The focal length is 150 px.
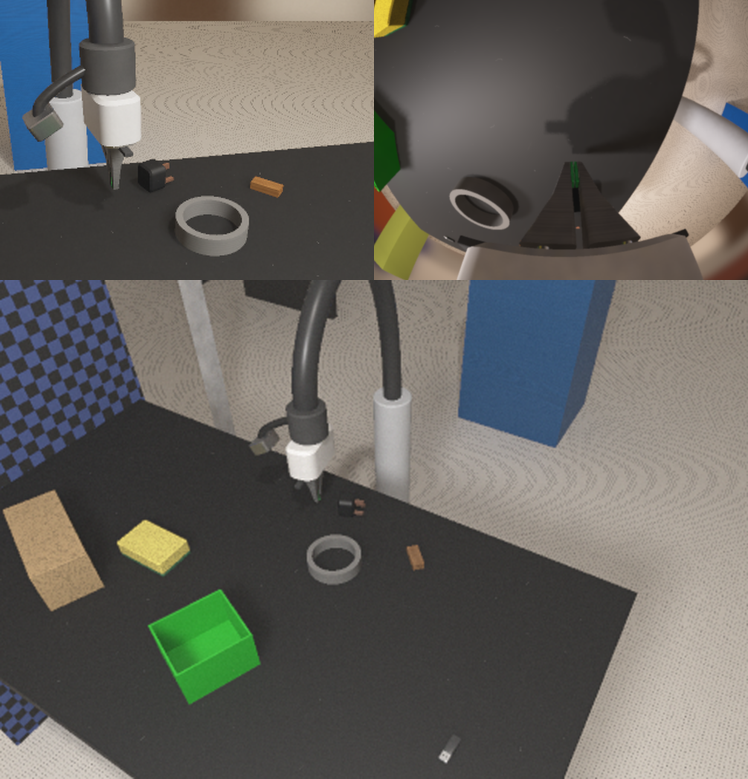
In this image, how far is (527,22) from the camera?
91 mm

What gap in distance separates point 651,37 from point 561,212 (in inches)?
5.77

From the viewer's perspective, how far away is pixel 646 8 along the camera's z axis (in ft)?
0.25

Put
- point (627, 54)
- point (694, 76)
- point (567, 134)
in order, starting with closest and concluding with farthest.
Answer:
1. point (627, 54)
2. point (567, 134)
3. point (694, 76)

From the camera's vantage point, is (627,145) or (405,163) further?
(405,163)

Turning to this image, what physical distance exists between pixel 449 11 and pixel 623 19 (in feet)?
0.51

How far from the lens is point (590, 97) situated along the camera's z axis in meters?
0.12

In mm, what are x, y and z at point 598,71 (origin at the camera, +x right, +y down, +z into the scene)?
(29, -54, 109)

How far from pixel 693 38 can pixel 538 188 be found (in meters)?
0.23

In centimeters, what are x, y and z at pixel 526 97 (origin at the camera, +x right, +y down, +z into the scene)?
(-2.9, -3.5, 12.1)

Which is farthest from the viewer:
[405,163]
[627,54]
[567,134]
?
[405,163]

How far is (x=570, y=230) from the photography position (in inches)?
2.53

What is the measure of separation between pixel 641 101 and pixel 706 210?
9.146 feet

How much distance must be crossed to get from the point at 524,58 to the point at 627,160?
13.9cm

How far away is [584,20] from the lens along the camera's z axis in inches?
3.51

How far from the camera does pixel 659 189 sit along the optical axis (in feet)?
3.54

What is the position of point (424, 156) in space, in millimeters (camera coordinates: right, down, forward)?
(-206, 26, 162)

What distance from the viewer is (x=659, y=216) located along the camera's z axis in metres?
1.31

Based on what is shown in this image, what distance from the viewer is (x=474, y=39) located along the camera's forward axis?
0.312ft

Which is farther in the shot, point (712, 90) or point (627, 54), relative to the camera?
point (712, 90)

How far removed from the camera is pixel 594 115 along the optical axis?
5.00 inches

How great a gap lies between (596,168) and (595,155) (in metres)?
0.02
